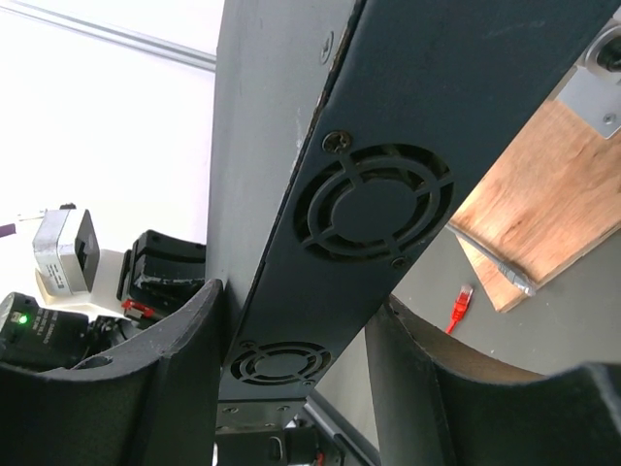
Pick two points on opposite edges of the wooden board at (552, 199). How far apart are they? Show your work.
Actual size ≈ 13.1 cm
Opposite edges: (506, 258), (602, 138)
Size in the image = √((602 − 506)² + (258 − 138)²) = 154 px
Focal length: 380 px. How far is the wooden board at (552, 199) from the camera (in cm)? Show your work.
Distance = focal length × actual size / size in the image = 380 × 13.1 / 154 = 32.3 cm
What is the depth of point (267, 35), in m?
0.123
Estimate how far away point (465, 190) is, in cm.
8.5
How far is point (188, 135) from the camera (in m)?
0.919
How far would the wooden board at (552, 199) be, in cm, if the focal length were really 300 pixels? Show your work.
Distance = focal length × actual size / size in the image = 300 × 13.1 / 154 = 25.5 cm
